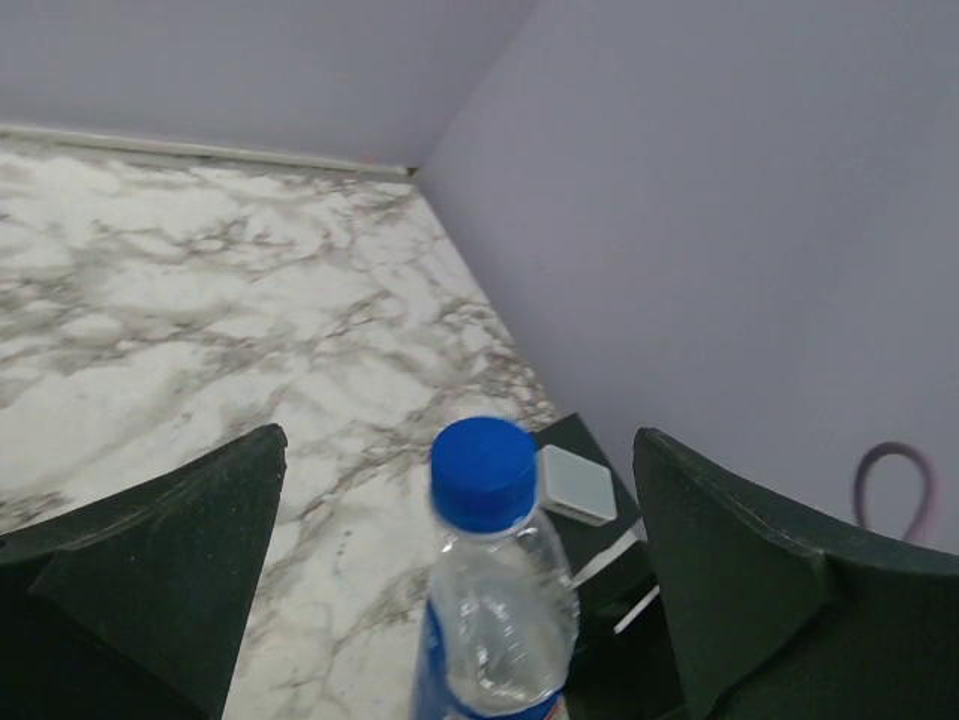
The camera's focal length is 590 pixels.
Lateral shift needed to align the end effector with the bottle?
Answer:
12 mm to the right
